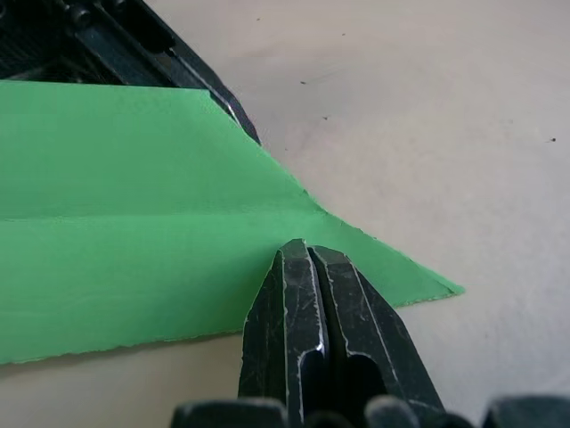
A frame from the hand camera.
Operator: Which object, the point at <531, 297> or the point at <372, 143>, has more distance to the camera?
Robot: The point at <372, 143>, it's more distant.
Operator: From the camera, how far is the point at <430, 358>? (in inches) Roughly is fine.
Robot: The depth is 4in.
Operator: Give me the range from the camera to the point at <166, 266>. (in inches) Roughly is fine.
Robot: Close to 4in.
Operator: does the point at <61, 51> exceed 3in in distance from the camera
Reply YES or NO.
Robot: YES
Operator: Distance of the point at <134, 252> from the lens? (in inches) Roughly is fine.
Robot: Close to 4in.
